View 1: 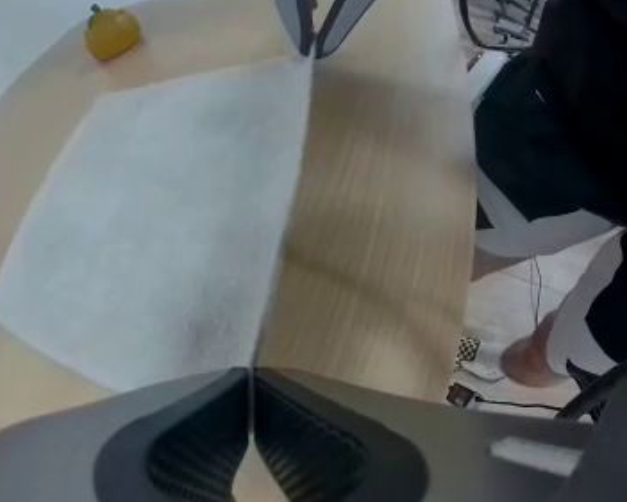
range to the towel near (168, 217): 17.7 cm
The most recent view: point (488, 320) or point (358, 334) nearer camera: point (358, 334)
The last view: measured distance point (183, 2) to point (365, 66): 45.8 cm
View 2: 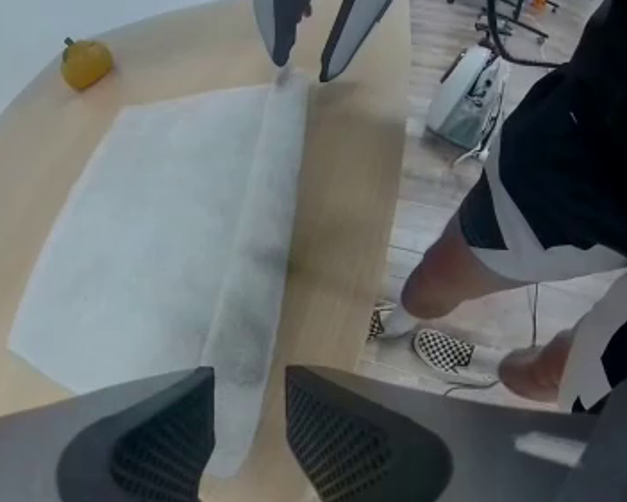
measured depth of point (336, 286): 16.3 cm
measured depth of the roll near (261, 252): 17.2 cm
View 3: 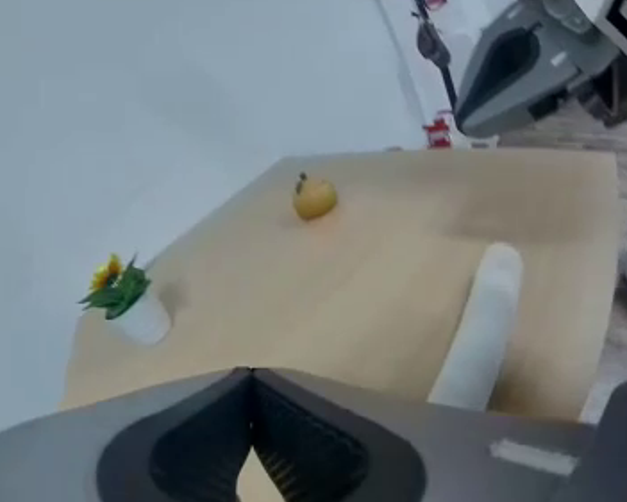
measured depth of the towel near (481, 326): 27.5 cm
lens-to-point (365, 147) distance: 133.0 cm
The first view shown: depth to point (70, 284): 15.5 cm
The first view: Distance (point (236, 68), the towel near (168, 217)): 19.0 cm
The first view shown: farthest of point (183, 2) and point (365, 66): point (183, 2)
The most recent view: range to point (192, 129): 79.7 cm
